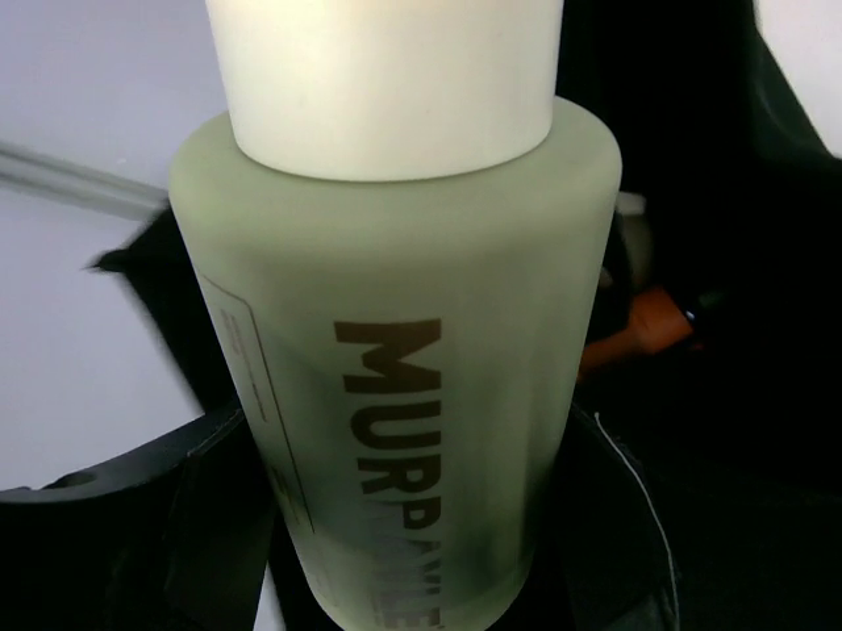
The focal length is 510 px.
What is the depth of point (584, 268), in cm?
7.0
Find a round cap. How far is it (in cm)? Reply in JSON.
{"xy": [370, 91], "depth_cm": 5.5}
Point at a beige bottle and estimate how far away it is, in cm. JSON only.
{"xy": [392, 210], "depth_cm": 5.7}
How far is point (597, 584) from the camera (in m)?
0.098
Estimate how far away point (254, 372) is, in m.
0.075
